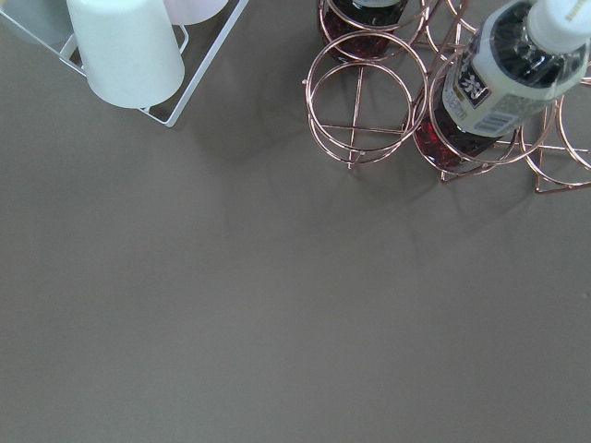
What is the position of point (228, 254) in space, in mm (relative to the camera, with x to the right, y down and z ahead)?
(-66, 30, 420)

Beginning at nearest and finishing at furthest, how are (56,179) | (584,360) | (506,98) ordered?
1. (506,98)
2. (584,360)
3. (56,179)

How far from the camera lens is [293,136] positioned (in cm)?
41.8

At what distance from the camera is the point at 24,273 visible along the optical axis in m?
0.43

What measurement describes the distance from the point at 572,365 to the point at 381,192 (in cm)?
23.8

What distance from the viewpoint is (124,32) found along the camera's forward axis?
0.28 m

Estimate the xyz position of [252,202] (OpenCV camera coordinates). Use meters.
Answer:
(-0.042, -0.021, 0.419)

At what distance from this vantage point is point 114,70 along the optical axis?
30.7 centimetres

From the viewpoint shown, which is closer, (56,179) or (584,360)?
(584,360)

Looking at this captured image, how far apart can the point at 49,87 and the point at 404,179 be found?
1.209 feet

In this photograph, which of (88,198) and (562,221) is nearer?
(562,221)

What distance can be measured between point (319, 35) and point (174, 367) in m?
0.35

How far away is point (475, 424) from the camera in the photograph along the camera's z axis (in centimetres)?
40.1

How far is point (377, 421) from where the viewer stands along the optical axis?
40.7cm

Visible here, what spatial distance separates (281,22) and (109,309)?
1.083 ft

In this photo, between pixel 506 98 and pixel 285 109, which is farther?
pixel 285 109

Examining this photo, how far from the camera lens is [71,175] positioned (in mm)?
432

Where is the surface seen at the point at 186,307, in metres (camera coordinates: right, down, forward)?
(-0.108, 0.082, 0.422)

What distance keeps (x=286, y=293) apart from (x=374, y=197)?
0.12m

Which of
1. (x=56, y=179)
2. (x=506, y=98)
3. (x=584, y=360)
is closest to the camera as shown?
(x=506, y=98)

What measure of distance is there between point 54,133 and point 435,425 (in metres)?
0.47

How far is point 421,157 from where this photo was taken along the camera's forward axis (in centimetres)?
40.9

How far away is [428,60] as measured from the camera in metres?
0.41
